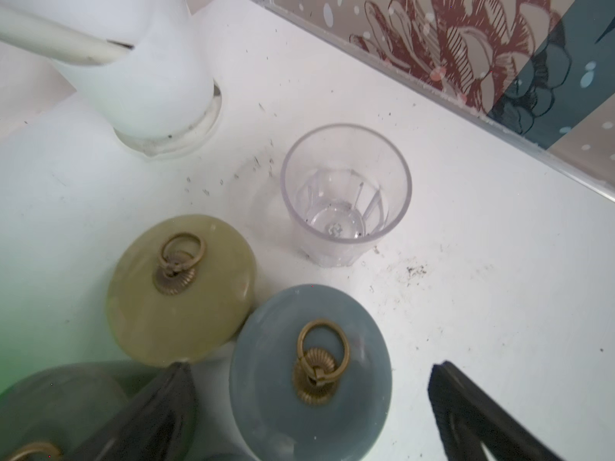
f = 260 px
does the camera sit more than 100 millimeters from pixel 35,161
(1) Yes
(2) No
(1)
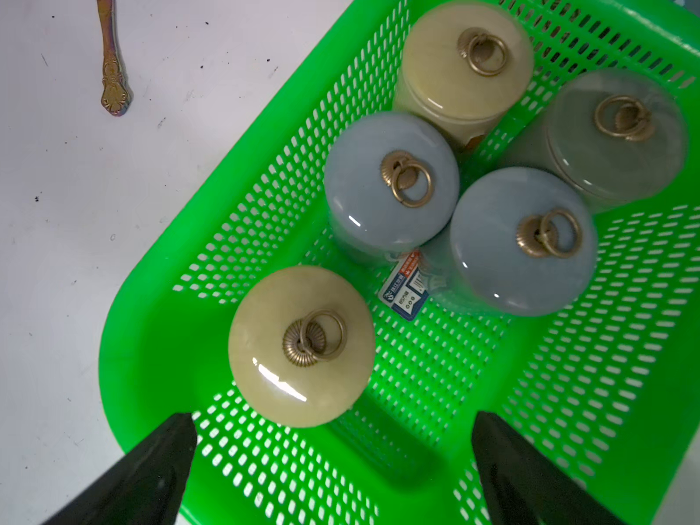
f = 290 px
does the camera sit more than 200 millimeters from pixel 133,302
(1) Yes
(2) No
(2)
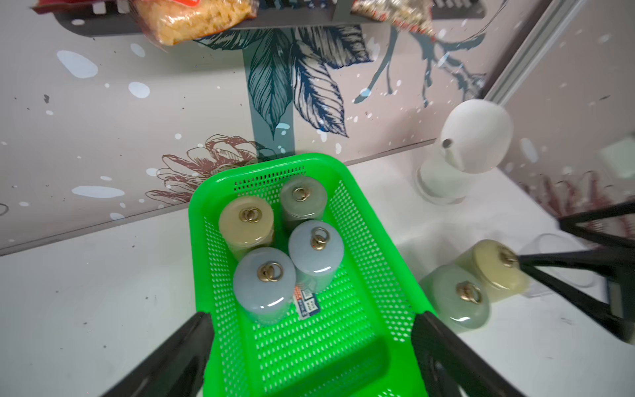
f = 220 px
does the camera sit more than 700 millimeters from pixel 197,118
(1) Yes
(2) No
(2)
